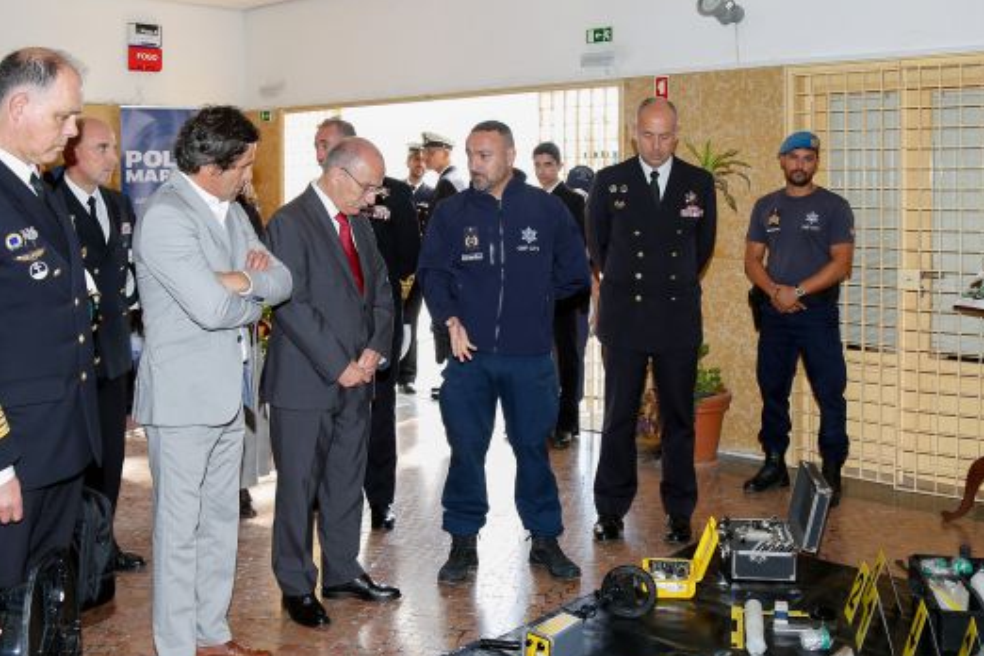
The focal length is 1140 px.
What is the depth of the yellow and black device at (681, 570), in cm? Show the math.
Opposite edges: (645, 570), (718, 522)
Physical size ~ 28.2 cm
Apparent size = sqrt((718 - 645)**2 + (570 - 522)**2) = 87 px
Depth = focal length * physical size / apparent size = 1140 * 28.2 / 87 = 369.5 cm
